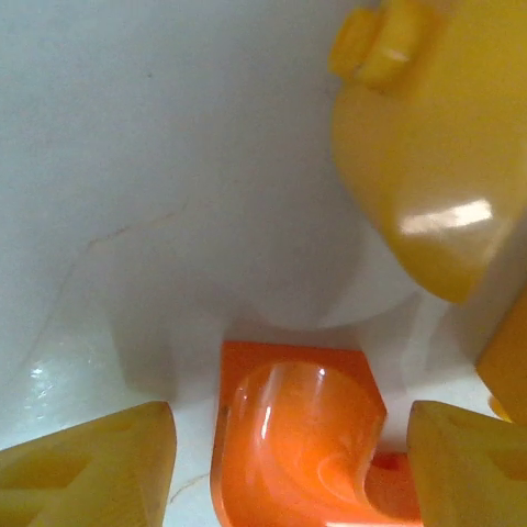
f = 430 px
1. Are the fingertips left or right of the curved yellow brick at column 459, row 144 from this viewpoint?
left
2. How must the curved yellow brick at column 459, row 144 translate in the camera frame (left/right, up/down, forward/back) to arrive where the orange arch brick at column 300, row 434 is? Answer in centimetres.
1.5 to the left / 4.7 down / 4.3 forward
